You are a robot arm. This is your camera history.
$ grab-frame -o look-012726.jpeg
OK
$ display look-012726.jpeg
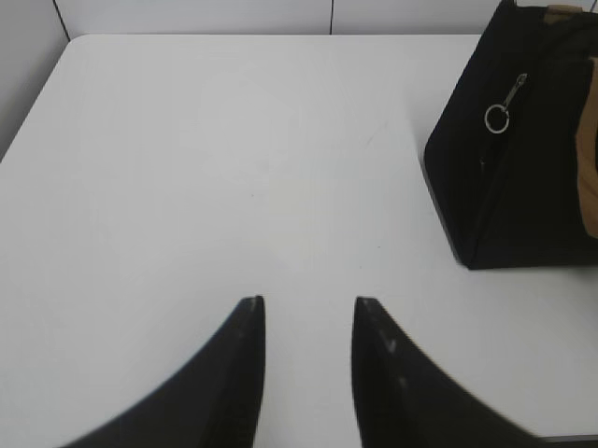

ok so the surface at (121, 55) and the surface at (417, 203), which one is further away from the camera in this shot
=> surface at (121, 55)
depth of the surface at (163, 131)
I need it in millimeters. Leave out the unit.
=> 480
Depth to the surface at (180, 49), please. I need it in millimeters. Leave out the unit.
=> 589
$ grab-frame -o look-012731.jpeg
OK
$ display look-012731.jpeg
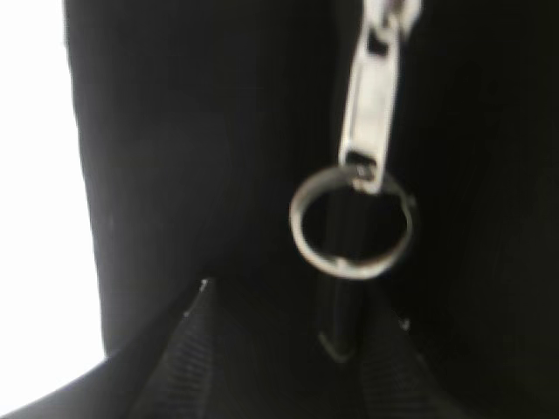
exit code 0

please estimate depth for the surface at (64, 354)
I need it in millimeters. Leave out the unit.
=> 131
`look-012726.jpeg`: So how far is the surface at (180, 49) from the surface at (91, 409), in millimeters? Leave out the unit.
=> 443
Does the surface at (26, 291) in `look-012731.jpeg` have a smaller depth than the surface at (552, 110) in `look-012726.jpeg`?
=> yes
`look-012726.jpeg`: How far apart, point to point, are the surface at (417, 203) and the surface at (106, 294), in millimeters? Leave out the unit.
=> 270
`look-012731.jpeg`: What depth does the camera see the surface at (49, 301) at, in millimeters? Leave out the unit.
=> 142
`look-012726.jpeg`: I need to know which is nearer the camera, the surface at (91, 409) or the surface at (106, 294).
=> surface at (91, 409)
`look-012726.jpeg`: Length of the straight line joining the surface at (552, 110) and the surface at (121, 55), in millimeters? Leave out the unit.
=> 493
